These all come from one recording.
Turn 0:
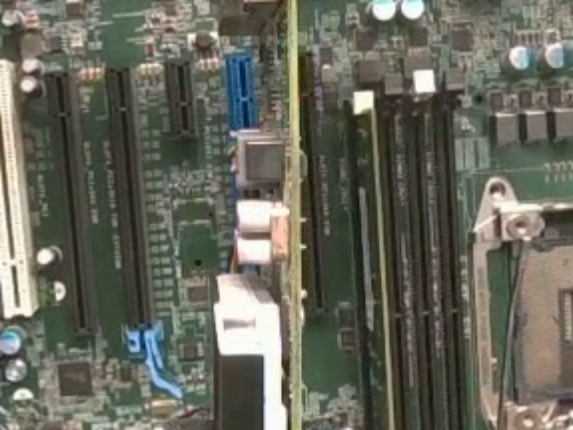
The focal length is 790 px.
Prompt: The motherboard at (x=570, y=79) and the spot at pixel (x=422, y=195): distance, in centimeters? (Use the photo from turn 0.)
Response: 6.7 centimetres

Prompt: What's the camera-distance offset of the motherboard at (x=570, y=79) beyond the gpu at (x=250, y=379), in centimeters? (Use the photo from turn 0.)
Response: 15.7 centimetres

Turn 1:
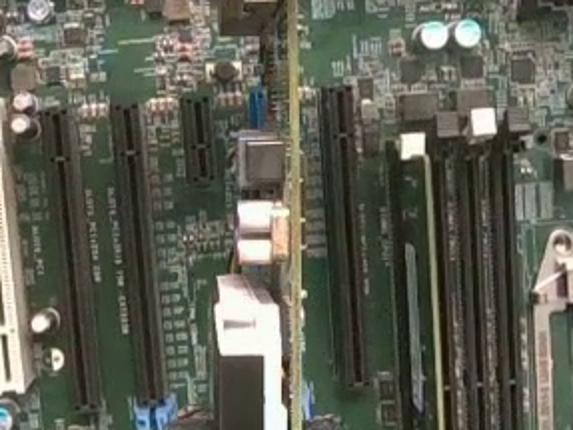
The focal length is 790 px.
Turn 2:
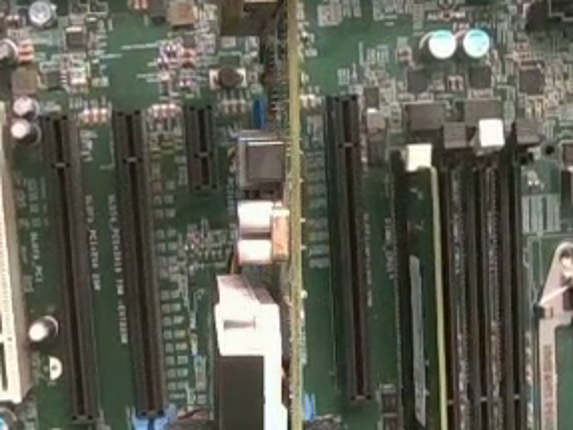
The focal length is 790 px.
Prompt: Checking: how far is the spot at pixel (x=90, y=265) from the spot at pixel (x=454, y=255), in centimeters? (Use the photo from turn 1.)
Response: 11.0 centimetres

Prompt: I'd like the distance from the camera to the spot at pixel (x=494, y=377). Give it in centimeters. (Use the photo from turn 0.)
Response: 29.2 centimetres

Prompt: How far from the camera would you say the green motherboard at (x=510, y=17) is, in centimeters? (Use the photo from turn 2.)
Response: 23.8 centimetres

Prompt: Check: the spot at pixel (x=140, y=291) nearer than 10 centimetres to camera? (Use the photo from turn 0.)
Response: No

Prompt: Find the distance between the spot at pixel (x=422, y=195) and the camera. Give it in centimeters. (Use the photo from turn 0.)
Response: 28.0 centimetres

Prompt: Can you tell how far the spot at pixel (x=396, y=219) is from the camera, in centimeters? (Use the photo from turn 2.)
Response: 23.8 centimetres

